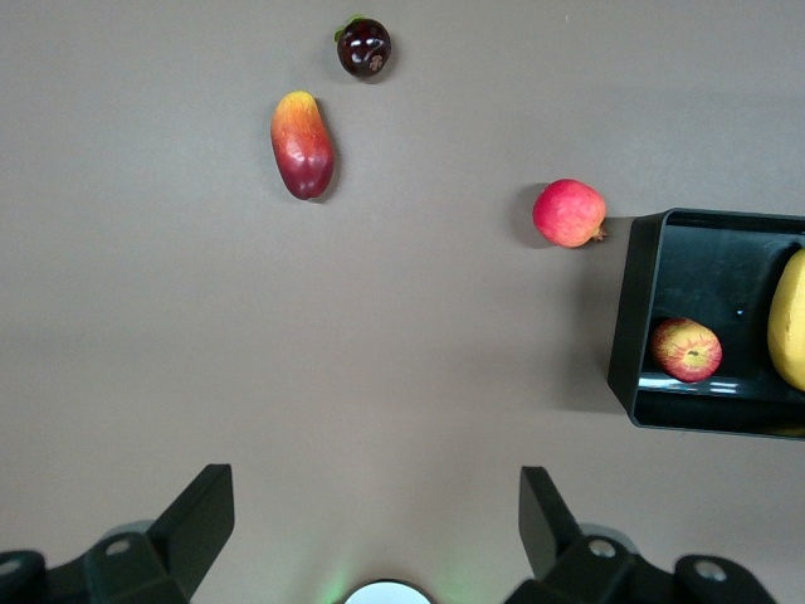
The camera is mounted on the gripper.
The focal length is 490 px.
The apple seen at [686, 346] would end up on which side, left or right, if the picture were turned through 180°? left
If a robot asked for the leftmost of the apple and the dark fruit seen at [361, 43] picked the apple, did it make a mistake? yes
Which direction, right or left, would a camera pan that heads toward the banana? right
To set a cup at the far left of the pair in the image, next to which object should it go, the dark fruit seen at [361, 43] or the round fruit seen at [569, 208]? the dark fruit
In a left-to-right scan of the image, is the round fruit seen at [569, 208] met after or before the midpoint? after
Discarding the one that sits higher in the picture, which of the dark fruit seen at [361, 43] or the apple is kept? the apple
